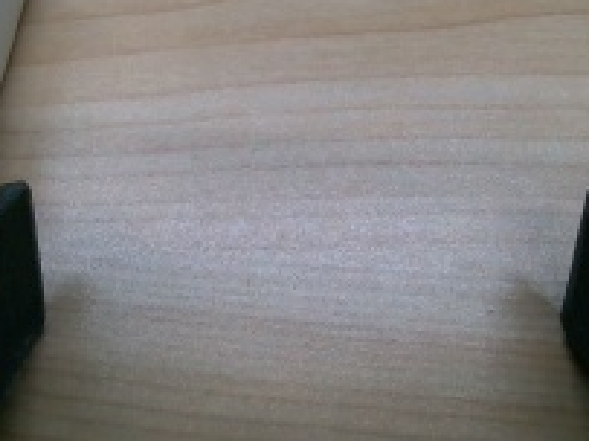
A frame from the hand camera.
> What's the depth of point (82, 178) in this frame? In cm, please. Roughly is fine.
Around 11 centimeters.
> I want to know how far point (483, 236) is from the camera. In cm, please. Roughly is fine.
Around 11 centimeters.
> In this photo, does point (404, 425) lie less than 5.6 centimeters from the point the shot was taken from?
No.
